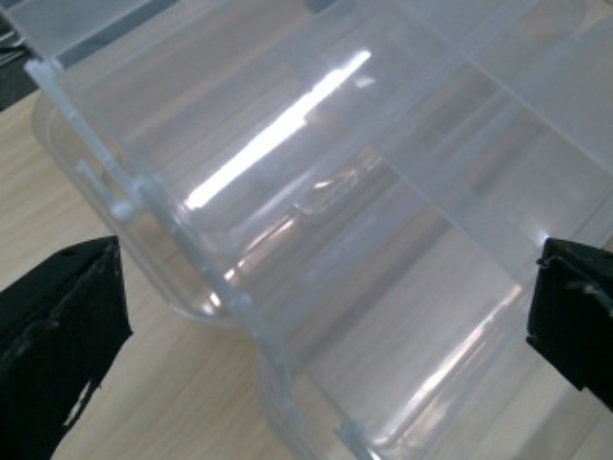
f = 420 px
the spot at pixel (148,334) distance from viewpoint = 0.269 m.
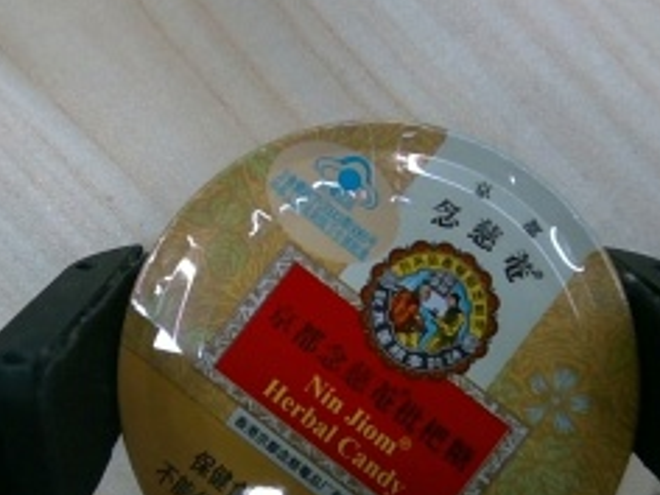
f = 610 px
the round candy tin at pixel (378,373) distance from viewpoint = 0.071 m.
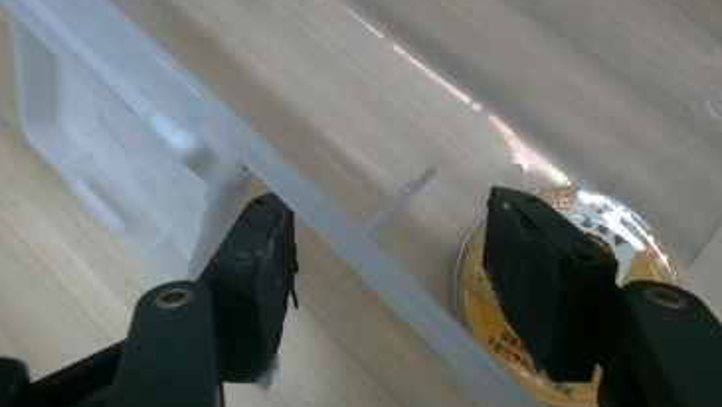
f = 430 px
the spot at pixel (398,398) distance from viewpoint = 0.155 m.
